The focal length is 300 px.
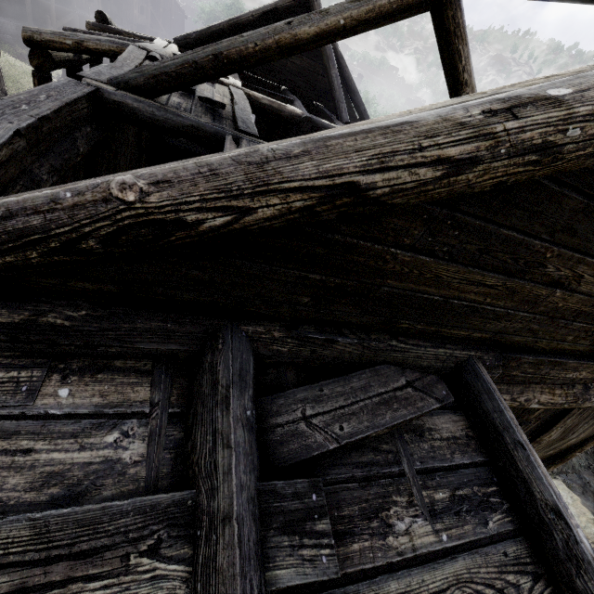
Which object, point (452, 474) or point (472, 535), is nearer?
point (472, 535)

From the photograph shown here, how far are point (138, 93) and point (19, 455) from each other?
516cm

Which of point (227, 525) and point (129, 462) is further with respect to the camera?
point (129, 462)

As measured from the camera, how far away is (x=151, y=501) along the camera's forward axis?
1324 millimetres

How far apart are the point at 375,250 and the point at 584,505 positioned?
13.3 metres

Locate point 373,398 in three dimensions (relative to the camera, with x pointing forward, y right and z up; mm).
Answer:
(2021, 521, -692)

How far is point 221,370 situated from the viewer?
5.66 ft

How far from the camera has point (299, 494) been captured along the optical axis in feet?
4.99

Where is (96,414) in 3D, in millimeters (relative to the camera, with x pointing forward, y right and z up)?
(1539, -1036, -608)

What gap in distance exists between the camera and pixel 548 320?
2.69 m

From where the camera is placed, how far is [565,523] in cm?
199

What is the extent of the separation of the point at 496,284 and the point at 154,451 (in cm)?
242

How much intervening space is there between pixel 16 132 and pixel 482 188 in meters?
3.67

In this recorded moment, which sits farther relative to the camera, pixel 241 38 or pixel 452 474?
pixel 241 38

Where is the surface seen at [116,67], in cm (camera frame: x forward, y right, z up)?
(575, -349, 444)

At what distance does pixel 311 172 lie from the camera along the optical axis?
3.92 feet

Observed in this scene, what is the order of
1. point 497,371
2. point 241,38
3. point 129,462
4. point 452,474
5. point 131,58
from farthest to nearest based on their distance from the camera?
1. point 131,58
2. point 241,38
3. point 497,371
4. point 452,474
5. point 129,462

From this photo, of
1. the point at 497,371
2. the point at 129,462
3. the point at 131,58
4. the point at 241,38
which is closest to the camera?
the point at 129,462

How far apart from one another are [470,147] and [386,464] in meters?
1.89

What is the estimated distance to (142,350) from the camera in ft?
5.74

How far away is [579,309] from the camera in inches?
103

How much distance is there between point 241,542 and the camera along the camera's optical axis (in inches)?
50.4

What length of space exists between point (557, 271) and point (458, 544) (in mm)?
1949
